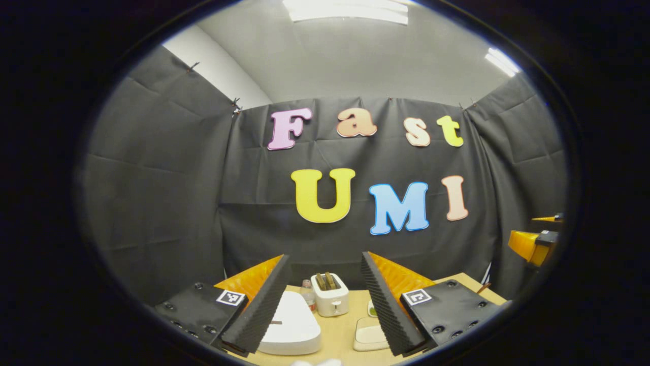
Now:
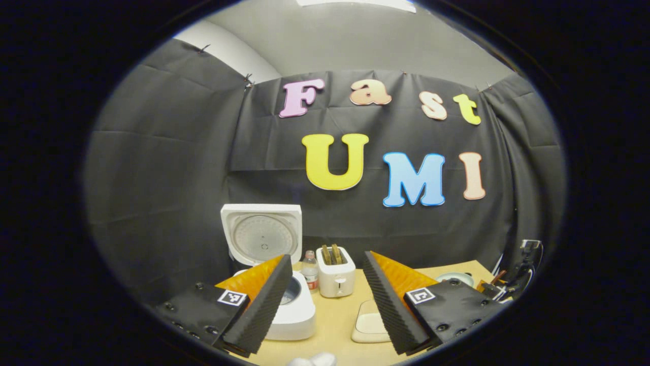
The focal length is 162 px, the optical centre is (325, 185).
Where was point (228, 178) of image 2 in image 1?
[220, 210]
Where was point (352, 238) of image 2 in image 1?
[343, 264]
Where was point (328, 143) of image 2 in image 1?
[317, 178]
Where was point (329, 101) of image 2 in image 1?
[317, 133]
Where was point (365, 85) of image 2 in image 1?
[352, 115]
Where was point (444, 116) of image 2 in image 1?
[427, 142]
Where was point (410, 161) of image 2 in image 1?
[394, 192]
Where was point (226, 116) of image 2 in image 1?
[215, 145]
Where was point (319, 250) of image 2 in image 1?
[313, 277]
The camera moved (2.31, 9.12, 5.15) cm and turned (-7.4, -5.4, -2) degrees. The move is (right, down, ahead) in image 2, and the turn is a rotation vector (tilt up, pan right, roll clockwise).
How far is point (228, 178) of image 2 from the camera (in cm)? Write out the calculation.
Same point in image 1: (220, 210)
Lens distortion: too large to triangulate
Depth by eye ≈ 97.4 cm
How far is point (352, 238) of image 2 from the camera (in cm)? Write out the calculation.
Same point in image 1: (343, 264)
Lens distortion: too large to triangulate
Depth by eye ≈ 83.4 cm
